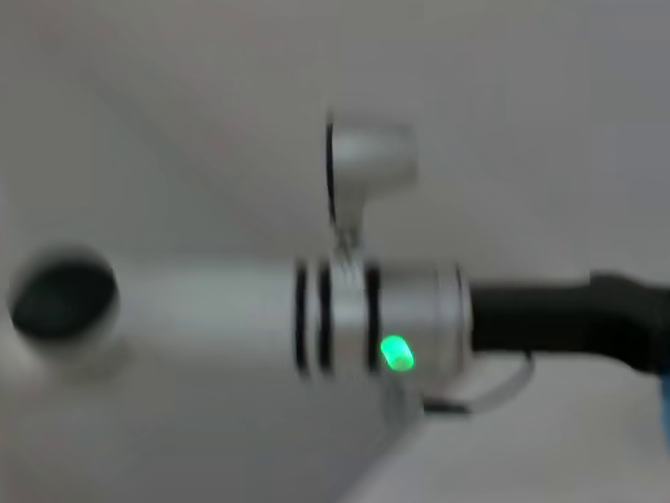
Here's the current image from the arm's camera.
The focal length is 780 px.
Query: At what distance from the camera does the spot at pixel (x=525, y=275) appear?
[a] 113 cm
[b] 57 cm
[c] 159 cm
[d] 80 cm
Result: [d] 80 cm
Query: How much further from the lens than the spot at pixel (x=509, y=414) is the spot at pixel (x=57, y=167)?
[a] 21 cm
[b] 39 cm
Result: [b] 39 cm
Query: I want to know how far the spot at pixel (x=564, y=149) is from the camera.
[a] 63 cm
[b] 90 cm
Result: [a] 63 cm
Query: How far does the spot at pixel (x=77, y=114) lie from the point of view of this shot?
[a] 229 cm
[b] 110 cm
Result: [b] 110 cm
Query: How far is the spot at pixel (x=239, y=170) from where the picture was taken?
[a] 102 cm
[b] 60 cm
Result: [a] 102 cm
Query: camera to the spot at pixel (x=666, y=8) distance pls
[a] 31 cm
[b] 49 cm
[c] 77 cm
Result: [b] 49 cm
